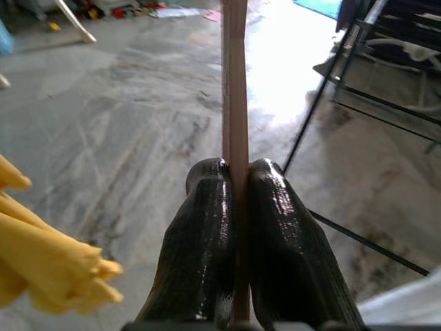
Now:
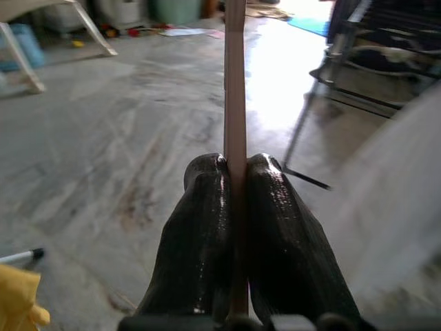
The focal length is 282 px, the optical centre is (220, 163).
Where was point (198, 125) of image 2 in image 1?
[180, 133]
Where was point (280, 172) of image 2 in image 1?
on the gripper
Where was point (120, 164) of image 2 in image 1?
[85, 183]
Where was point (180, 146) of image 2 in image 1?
[158, 160]
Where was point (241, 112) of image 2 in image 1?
on the gripper
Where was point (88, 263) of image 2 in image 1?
[34, 314]
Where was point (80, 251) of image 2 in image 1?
[26, 298]
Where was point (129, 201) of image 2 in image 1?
[91, 233]
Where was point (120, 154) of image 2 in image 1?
[87, 169]
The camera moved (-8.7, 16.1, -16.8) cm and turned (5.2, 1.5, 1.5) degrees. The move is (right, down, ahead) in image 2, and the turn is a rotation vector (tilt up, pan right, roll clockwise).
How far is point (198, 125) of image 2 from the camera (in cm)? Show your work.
Match in image 1: (180, 133)
Lens distortion: small
Corrected for the turn = (180, 133) rotated by (-5.2, -1.5, -1.5) degrees = (172, 160)
Shift in y = 160 - 125 = 35 px
Pixels from centre = 160 - 163 = -3 px
Depth = (focal length * move down - pixels from centre * move ahead) / shift = (282 * 16.1 - (-3) * (-16.8)) / 35 = (4540.2 - 50.4) / 35 = 4489.8 / 35 = 128.3 cm
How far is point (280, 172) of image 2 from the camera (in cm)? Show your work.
Match in image 1: it moves with the camera, so can't triangulate
Depth by eye ≈ 8.0 cm
